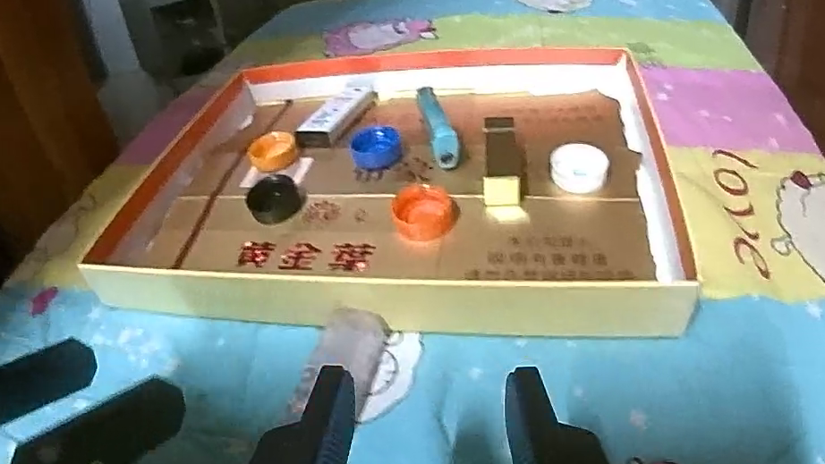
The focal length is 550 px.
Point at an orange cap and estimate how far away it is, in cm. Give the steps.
Position in the image: (425, 210)
Endpoints: (391, 212), (458, 216)
Size in the image = √((458 − 391)² + (216 − 212)²) = 67 px
Physical size ≈ 3.5 cm
Depth = focal length × physical size / size in the image = 550 × 3.5 / 67 = 28.7 cm
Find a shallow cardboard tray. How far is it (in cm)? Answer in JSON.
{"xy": [388, 293], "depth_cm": 21.6}
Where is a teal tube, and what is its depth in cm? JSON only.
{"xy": [438, 128], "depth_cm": 30.4}
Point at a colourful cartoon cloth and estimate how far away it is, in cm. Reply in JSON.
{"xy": [757, 385], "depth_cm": 18.9}
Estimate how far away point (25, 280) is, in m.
0.295
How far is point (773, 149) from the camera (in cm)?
30.7
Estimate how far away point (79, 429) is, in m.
0.109
